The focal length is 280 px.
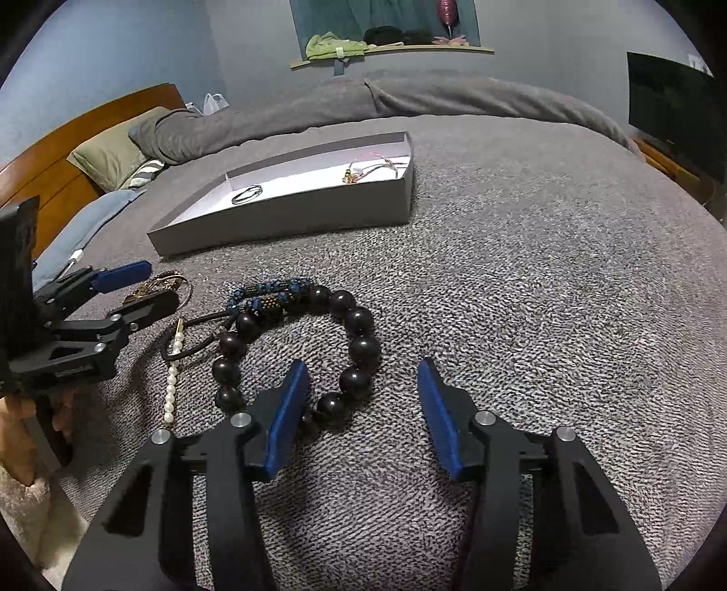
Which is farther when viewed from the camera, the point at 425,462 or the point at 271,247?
the point at 271,247

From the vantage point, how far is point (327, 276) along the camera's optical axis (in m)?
0.172

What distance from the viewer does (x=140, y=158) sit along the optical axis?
2.808ft

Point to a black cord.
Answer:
(200, 336)

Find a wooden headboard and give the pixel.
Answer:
(68, 150)

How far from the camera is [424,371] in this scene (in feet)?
0.345

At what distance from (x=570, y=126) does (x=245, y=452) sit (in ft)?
2.766

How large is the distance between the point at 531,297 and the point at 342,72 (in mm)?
2375

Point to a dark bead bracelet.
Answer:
(359, 350)

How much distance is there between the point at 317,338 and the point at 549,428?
118 millimetres

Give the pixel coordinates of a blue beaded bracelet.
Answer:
(271, 288)

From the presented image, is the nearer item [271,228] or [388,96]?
[271,228]

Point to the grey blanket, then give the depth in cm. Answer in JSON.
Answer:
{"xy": [522, 272], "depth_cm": 14.2}

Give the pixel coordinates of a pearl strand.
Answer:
(172, 386)

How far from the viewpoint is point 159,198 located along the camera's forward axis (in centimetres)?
55.2

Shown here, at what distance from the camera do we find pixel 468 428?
72 millimetres

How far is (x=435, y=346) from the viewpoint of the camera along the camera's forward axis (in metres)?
0.126

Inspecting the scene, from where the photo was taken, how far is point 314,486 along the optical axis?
0.099 meters

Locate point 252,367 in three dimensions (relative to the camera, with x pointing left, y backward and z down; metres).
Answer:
(0.054, -0.131, 0.035)

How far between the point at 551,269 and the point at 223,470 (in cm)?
18.3

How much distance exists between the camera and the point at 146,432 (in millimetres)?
115

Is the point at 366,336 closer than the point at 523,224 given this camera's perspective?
Yes

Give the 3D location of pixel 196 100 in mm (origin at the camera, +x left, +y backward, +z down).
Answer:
(1241, -1454, -1502)
